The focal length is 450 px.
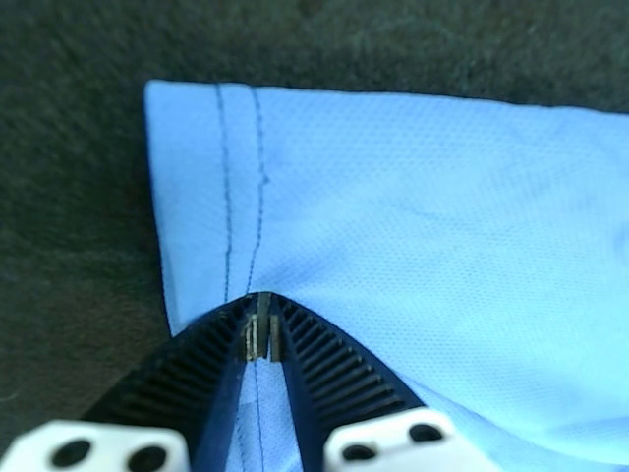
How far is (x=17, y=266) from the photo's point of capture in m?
0.123

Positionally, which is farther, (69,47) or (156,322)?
(156,322)

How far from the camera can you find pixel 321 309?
0.123 m

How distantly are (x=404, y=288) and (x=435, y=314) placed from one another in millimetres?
15

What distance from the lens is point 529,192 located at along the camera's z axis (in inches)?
4.71

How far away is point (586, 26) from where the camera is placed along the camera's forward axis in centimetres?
10.9

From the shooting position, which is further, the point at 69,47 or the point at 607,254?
the point at 607,254

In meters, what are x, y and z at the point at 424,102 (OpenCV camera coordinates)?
(0.027, -0.028, 0.099)

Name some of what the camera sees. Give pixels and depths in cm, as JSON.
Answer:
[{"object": "blue shirt", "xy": [414, 216], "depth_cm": 11.6}]

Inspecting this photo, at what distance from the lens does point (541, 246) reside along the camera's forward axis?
0.127 metres

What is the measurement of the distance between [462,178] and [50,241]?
0.109m

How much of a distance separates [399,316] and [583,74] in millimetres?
80

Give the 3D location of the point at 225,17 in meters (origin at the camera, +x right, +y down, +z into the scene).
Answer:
(-0.017, -0.046, 0.098)

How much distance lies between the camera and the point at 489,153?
10.9 centimetres

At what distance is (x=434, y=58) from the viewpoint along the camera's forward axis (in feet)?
0.357

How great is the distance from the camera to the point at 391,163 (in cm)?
10.6
